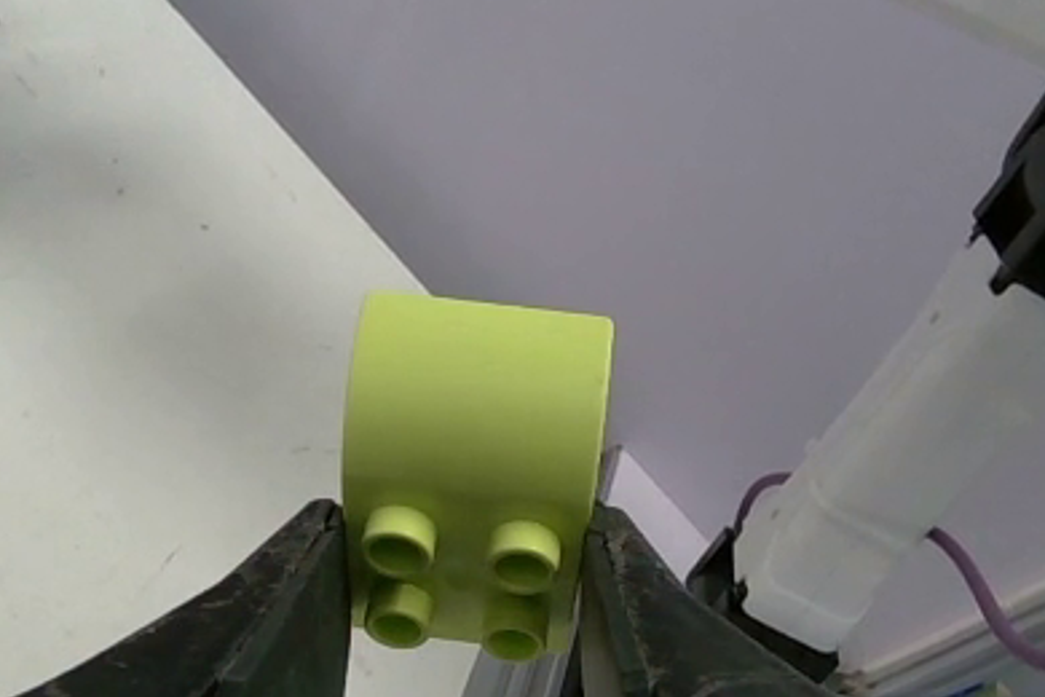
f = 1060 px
**Question:** Measure longest side of the light green brick.
**Answer:** approximately 4.7 centimeters

**Question:** Width of the light green brick greater than 5 centimeters?
**Answer:** nope

